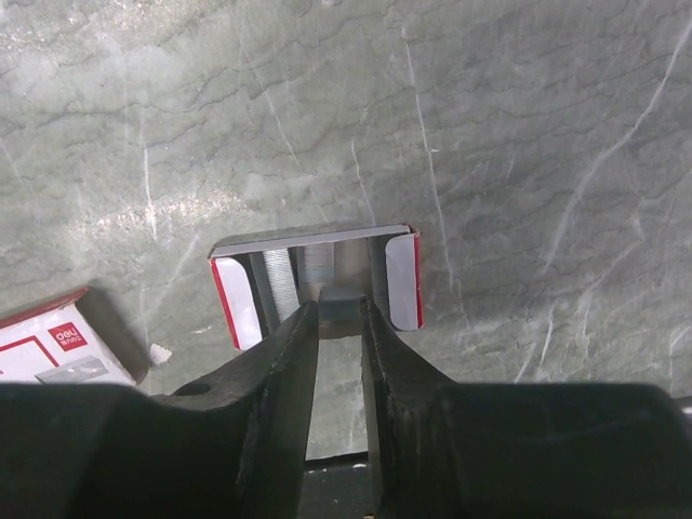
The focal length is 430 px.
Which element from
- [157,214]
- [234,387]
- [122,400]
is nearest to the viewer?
[122,400]

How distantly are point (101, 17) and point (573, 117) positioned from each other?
14.1 cm

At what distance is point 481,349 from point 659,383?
84mm

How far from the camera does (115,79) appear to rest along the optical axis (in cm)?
12.3

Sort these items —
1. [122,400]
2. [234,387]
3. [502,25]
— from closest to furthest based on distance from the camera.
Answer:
[122,400] < [234,387] < [502,25]

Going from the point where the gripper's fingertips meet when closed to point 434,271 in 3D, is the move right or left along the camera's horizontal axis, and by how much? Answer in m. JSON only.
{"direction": "right", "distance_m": 0.034}

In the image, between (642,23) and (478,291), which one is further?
(478,291)

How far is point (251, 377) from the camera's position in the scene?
3.20 inches

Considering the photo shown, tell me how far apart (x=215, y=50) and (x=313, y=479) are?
183 millimetres

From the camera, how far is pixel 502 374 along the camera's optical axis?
177 mm

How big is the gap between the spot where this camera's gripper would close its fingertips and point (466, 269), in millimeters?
49

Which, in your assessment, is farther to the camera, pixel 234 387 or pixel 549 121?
pixel 549 121

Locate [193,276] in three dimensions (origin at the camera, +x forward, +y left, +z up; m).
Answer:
(0.152, 0.058, -0.007)

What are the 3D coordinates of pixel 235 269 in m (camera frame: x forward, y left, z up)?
(0.140, 0.039, -0.004)

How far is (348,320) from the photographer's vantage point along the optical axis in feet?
0.502

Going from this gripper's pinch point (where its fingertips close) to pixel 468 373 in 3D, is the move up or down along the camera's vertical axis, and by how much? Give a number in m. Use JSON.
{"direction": "down", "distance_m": 0.030}

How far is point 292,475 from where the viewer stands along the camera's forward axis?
95 mm

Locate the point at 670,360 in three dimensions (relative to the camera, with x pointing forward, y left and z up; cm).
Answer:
(17.7, -13.3, -4.4)

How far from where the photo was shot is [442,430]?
3.2 centimetres

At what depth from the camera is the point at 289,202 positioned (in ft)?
0.463

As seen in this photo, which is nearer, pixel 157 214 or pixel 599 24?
pixel 599 24

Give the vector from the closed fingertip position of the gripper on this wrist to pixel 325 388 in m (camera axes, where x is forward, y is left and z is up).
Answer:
(0.028, 0.006, -0.036)

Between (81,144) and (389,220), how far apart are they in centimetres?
10.0

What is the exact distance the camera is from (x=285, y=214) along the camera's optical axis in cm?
14.3

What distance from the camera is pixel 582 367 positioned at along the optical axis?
177 mm

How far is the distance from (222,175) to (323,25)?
0.055 m

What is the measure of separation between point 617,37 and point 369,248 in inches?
3.84
